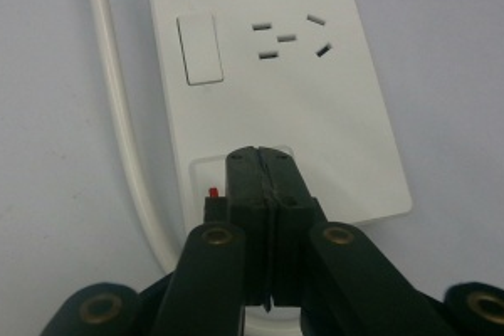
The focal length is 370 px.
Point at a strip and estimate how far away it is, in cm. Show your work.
Position in the image: (289, 106)
Endpoints: (165, 102), (374, 69)
Span in the image = √((374 - 165)² + (102 - 69)²) = 212 px
Actual span ≈ 8.4 cm
Depth = focal length · actual span / span in the image = 370 · 8.4 / 212 = 14.7 cm
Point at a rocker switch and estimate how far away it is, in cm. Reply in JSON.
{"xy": [200, 49], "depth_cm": 14.1}
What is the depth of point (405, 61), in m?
0.178
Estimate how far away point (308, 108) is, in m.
0.140
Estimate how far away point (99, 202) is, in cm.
14.8
